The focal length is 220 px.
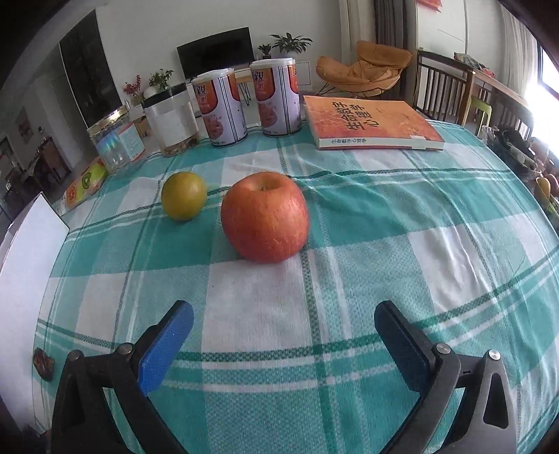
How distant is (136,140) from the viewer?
0.968 ft

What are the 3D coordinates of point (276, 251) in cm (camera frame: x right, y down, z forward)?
(-0.5, 0.8, 14.6)

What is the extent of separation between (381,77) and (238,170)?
150.9cm

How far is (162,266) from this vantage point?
17.7 cm

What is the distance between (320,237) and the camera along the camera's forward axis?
0.580 ft

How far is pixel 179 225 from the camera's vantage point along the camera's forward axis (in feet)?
0.68

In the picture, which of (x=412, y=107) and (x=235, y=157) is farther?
(x=412, y=107)

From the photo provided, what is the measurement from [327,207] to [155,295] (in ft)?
0.57

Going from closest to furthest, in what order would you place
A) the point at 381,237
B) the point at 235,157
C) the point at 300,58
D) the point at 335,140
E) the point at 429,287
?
the point at 429,287 < the point at 381,237 < the point at 335,140 < the point at 235,157 < the point at 300,58

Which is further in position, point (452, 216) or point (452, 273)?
point (452, 216)

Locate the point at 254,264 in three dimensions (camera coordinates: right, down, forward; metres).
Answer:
(-0.022, 0.019, 0.168)

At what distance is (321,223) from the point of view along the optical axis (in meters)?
0.19

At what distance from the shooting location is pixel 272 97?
0.820 ft

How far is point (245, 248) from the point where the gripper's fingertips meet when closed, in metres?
0.05

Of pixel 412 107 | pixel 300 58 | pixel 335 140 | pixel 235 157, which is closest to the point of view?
pixel 335 140

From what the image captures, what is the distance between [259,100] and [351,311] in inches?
11.55

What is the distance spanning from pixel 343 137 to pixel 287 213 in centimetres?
16.9

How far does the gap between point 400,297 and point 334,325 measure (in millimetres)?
53

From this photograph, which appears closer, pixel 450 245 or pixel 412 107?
pixel 450 245

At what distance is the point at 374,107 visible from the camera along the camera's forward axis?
28.9 cm

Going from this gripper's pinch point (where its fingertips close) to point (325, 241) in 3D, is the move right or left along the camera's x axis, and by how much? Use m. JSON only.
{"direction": "right", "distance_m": 0.033}

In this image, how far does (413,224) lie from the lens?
17.2cm

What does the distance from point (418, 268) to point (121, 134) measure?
0.46m

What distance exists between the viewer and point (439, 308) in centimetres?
12.4

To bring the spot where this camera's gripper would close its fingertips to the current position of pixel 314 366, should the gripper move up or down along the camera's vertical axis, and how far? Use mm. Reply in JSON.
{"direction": "down", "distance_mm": 43}

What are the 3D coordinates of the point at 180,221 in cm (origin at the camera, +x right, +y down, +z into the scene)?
(-10.9, -2.0, 21.0)

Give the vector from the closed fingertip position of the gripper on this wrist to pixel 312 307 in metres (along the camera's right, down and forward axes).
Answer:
(0.019, 0.009, 0.013)
